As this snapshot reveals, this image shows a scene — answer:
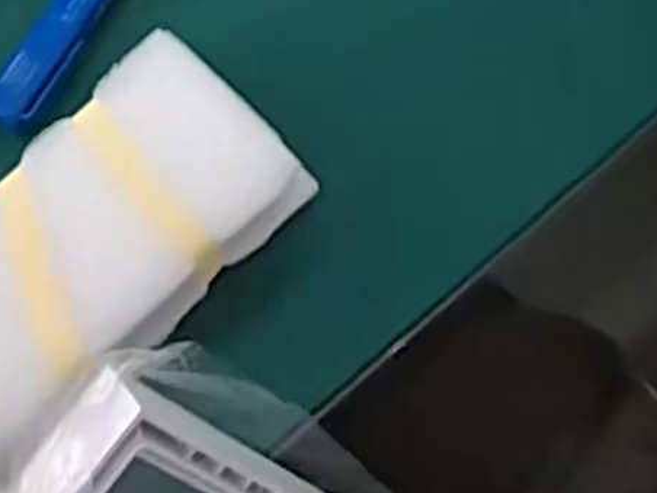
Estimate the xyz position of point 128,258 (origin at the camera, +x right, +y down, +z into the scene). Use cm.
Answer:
(-7.3, 0.4, 38.2)

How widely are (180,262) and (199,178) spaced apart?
0.032m

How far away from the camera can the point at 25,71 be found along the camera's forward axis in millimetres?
407

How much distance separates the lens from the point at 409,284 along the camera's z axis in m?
0.439

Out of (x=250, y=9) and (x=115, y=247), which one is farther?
(x=250, y=9)

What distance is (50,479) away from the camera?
325 millimetres

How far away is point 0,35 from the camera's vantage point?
433mm

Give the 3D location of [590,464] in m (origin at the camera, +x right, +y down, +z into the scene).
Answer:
(0.124, 0.103, 0.549)

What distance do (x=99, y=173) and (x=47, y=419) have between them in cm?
9.2

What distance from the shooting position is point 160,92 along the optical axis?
0.389 meters

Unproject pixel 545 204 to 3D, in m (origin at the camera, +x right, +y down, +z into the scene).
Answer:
(0.089, -0.019, 0.458)

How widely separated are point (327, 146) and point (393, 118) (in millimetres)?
33

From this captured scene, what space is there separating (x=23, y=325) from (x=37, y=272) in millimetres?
19

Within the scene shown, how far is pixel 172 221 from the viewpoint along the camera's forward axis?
1.271 ft

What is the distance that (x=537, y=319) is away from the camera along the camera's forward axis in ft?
2.089

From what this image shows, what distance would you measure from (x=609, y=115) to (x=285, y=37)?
0.459 ft

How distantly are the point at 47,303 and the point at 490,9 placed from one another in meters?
0.232

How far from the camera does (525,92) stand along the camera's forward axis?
1.532ft

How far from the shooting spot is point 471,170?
0.459 m
